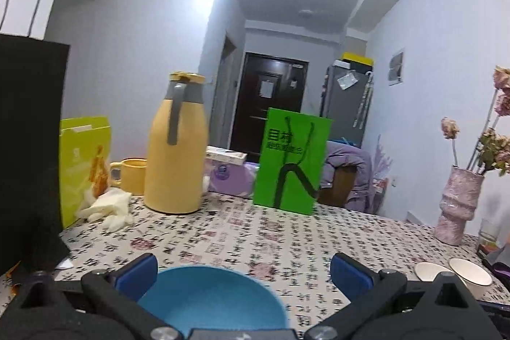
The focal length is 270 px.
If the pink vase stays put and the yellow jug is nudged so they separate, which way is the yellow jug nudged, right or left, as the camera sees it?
left

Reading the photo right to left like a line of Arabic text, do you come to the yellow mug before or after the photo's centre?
after

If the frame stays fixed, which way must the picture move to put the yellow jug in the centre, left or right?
right

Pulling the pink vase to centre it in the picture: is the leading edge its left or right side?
left

